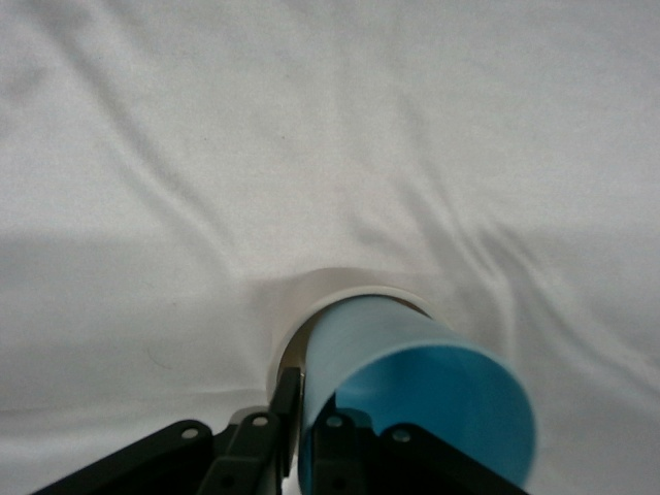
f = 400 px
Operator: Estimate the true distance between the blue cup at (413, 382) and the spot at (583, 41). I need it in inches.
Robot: 10.2 inches.
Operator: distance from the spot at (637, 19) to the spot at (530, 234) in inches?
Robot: 6.5 inches.
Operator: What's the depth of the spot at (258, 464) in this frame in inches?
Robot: 3.6 inches.
